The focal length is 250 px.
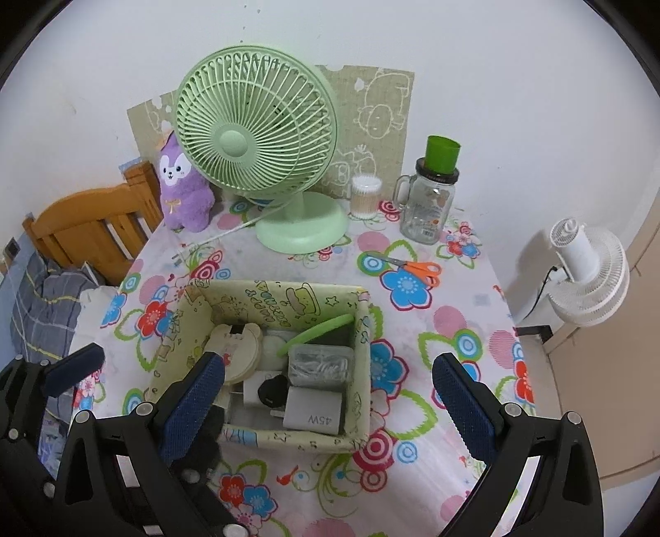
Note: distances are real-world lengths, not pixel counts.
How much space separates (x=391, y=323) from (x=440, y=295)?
0.317ft

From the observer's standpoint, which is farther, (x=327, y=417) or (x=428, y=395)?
(x=428, y=395)

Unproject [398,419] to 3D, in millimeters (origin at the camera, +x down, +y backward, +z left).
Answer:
(168, -243, -78)

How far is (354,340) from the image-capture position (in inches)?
9.27

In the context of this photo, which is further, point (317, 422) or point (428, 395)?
point (428, 395)

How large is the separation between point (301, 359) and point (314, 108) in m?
0.243

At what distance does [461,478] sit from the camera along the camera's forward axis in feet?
0.600

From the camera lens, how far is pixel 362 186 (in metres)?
0.434

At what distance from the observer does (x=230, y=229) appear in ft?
1.532

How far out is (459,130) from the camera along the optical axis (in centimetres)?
40.2

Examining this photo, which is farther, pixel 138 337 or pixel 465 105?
pixel 465 105

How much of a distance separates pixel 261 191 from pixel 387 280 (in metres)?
0.223

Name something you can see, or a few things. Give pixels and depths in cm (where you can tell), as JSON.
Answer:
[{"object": "green lid", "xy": [315, 334], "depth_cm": 21.7}, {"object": "white charger", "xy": [315, 415], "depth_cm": 22.0}, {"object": "clear case", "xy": [322, 366]}, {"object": "green fan", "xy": [254, 152], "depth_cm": 25.1}, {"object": "fabric box", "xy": [263, 359], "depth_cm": 26.4}, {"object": "flowered worktop", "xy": [445, 330], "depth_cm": 31.8}]

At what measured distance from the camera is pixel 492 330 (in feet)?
1.032

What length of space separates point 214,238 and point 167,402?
438mm

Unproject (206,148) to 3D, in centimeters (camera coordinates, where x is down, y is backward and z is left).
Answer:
(-14.8, -25.7, 14.8)

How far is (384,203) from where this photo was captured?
1.707 feet

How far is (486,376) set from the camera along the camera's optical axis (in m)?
0.268
